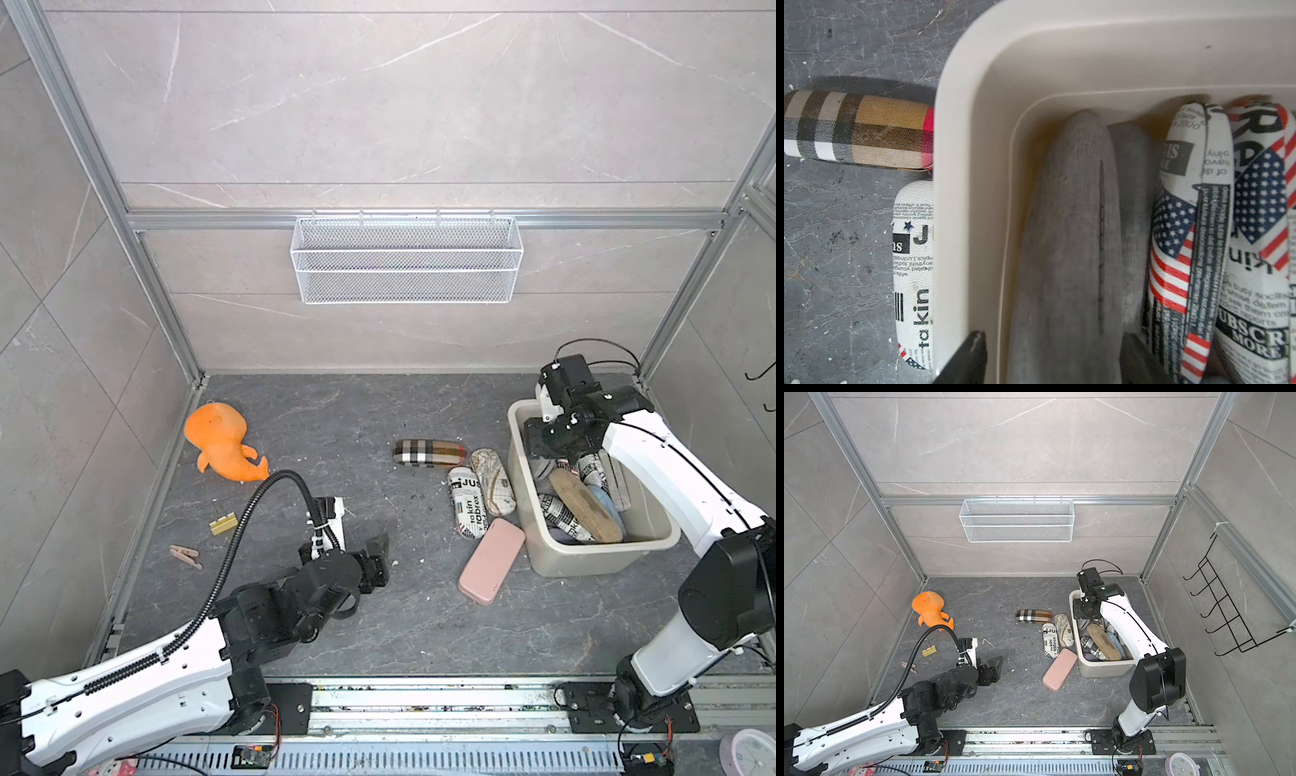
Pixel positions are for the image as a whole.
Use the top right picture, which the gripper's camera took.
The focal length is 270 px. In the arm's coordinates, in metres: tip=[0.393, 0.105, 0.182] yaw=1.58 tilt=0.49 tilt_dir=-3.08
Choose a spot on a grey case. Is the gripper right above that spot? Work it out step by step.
Grey case: pixel (1069, 242)
Going straight down, the gripper lands at: (1058, 332)
Gap right in the image ≈ 0.003 m
Gap up in the image ≈ 0.030 m
Image right, in the arm's axes = (cos(yaw), sin(yaw)) = (cos(1.58), sin(1.58)) = (-0.009, 1.000)
Image up, in the arm's axes = (-sin(yaw), cos(yaw)) = (-1.000, -0.009)
Move = gap right × image right + gap up × image up = 0.003 × (-0.009, 1.000) + 0.030 × (-1.000, -0.009) = (-0.030, 0.003) m
Target = tip + move = (0.393, 0.105) + (-0.030, 0.003) = (0.363, 0.108) m
Distance to move = √((-0.030)² + 0.003²) = 0.030 m
Lined up (within 0.02 m)? 0.030 ≥ 0.02, so no
